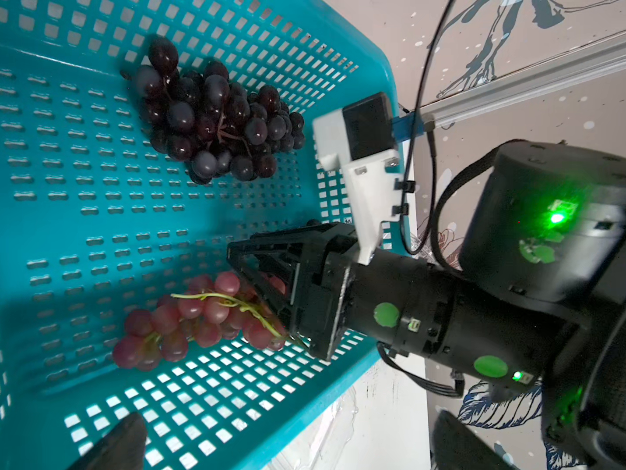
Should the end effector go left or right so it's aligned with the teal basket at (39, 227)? left
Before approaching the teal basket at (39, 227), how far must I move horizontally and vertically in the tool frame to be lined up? left by 0.144 m, up by 0.025 m
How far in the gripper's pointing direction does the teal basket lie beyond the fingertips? 0.098 m
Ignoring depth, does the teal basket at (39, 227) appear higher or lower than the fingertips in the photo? higher
